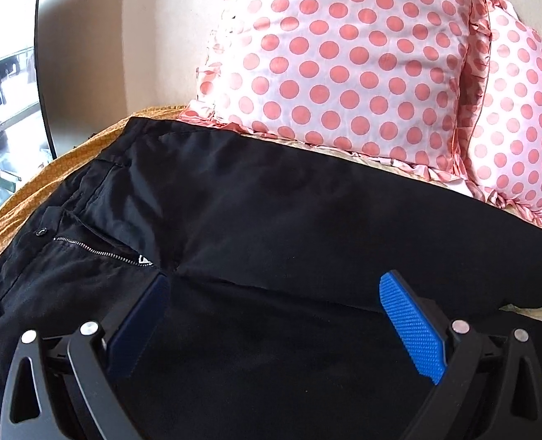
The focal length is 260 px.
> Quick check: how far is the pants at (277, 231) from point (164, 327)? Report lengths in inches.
Just about 4.5in.
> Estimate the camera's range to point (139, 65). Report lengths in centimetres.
That's 48.0cm.
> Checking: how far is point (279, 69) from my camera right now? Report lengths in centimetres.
Somewhere near 33.0cm.
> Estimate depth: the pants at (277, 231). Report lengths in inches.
8.1in.
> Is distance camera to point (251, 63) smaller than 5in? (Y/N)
N
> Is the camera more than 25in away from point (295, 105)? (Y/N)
N
